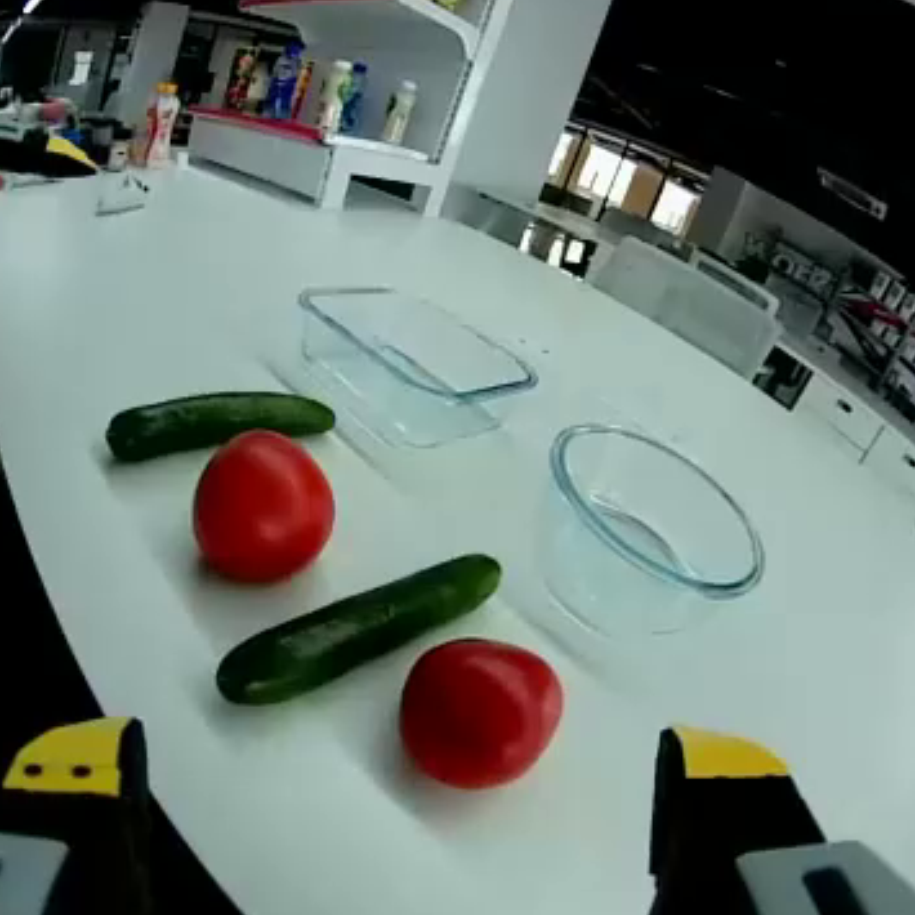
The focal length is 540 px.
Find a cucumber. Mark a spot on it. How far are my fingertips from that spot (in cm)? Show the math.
Where the fingertips would meet: at (455, 692), depth ~ 12.8 cm
Cucumber: at (356, 627), depth ~ 23.1 cm
Forward = object depth - fingertip depth = 23.1 - 12.8 = 10.3 cm
Right of the fingertips ~ -3.5 cm
Down from the fingertips ~ 1.3 cm
Total distance = sqrt(forward**2 + right**2 + down**2) = sqrt(10.3**2 + (-3.5)**2 + 1.3**2) = 11.0 cm
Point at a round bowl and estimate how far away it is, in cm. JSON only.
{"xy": [653, 527], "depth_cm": 40.7}
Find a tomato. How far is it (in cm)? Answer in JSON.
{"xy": [480, 707], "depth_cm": 18.9}
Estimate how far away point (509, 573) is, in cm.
32.9
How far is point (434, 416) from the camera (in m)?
0.451
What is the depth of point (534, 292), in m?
0.932
